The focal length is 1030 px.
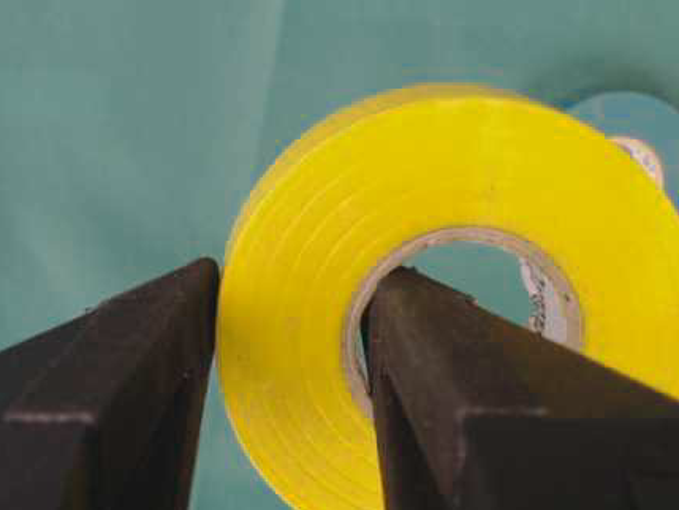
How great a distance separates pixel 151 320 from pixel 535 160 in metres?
0.052

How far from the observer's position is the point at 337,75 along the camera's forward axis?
0.386 m

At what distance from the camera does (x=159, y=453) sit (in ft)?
0.410

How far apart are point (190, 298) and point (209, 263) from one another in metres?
0.019

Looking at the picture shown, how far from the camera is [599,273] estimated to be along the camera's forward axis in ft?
0.447

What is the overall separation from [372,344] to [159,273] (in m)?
0.272

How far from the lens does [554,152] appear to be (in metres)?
0.130

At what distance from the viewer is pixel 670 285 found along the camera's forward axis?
13.7 centimetres

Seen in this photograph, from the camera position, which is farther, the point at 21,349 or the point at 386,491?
the point at 386,491

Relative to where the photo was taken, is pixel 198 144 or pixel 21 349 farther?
pixel 198 144

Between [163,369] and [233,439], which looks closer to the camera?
[163,369]

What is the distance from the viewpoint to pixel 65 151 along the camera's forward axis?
1.242 ft

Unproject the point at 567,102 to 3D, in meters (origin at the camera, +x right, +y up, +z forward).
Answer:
(0.087, 0.058, 0.397)

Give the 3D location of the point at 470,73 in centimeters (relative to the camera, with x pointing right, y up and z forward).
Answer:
(5.0, 6.9, 39.2)

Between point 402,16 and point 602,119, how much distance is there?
84 mm

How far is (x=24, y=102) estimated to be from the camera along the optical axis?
371 millimetres

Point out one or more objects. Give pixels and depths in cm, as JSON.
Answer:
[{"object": "yellow tape roll", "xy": [458, 255], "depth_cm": 41.3}]

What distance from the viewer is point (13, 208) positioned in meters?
0.382
